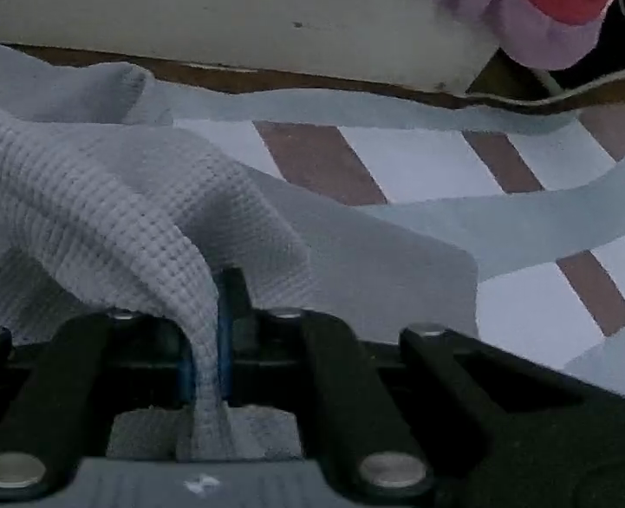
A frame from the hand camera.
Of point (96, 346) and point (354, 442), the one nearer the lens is point (354, 442).
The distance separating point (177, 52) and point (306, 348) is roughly 267 millimeters.
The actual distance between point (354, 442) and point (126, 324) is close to 50 millimeters.
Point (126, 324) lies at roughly 106 millimeters from the camera.
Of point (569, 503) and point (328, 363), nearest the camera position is point (569, 503).
